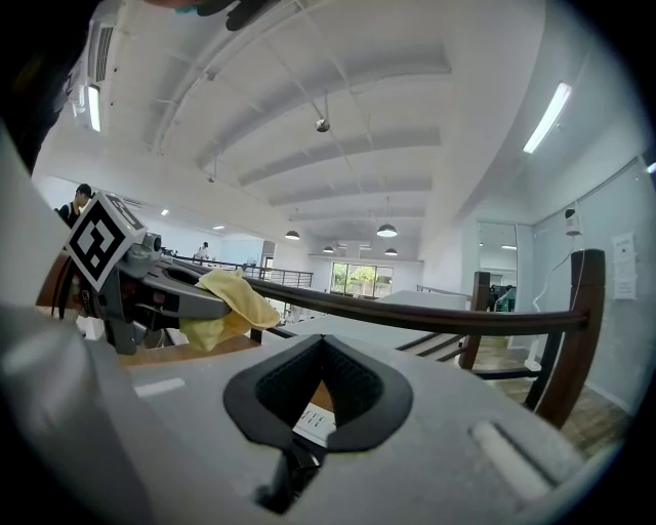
Q: How far is the cloth from me, looking through this camera (m)?
A: 0.16
Q: Of the surface at 269,149 and the surface at 369,136, which is a longer way from the camera?
A: surface at 269,149
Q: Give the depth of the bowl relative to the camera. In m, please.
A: Not in frame.
